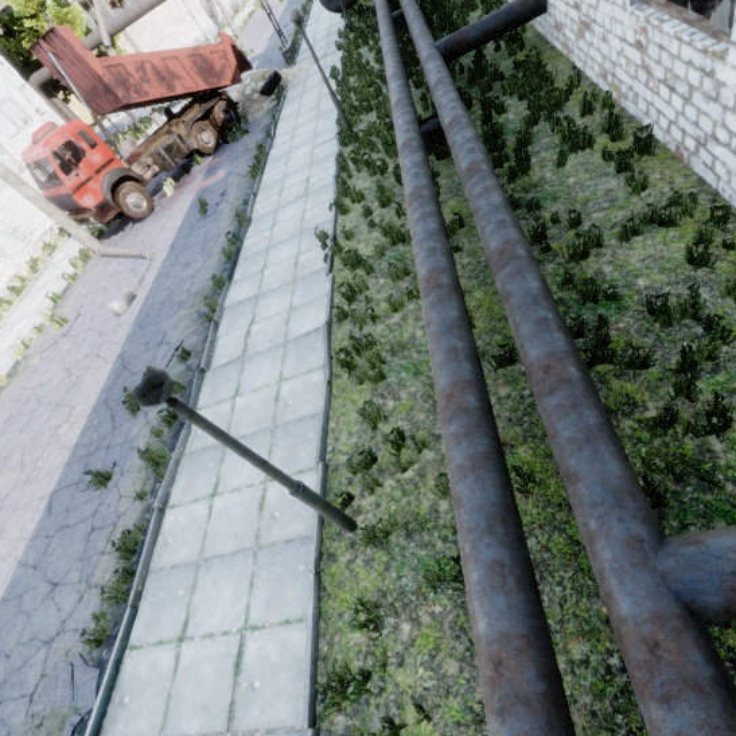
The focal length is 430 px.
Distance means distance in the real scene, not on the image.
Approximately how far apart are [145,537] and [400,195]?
8.70 m

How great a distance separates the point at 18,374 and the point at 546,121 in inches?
650

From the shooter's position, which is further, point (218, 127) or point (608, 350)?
point (218, 127)

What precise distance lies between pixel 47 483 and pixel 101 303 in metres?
7.09

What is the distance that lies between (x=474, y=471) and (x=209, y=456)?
17.6ft

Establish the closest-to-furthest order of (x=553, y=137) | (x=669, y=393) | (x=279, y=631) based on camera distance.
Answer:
(x=669, y=393)
(x=279, y=631)
(x=553, y=137)

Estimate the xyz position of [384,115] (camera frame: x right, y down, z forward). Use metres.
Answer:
(0.55, -7.92, 13.51)

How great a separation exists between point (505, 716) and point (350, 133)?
1418 cm

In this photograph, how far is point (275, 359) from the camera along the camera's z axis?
8.55m

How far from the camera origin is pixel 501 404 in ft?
18.7

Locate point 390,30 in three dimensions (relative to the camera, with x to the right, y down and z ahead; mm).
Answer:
(821, -11454, 14632)

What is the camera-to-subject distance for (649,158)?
7.25m

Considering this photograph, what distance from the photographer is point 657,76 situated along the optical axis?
6811 mm

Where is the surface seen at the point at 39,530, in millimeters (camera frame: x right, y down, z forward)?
(-6293, 3137, 8618)

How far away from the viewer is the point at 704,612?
2.79 metres

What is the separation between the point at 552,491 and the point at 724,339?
8.19 feet

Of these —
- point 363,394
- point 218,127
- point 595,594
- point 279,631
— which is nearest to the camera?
point 595,594

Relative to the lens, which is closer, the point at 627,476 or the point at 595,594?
the point at 627,476

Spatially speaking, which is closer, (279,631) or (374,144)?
(279,631)

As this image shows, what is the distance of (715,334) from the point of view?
14.8ft

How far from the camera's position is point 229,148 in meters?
19.2

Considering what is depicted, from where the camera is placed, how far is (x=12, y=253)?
2098 centimetres

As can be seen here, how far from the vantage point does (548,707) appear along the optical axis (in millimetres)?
2804
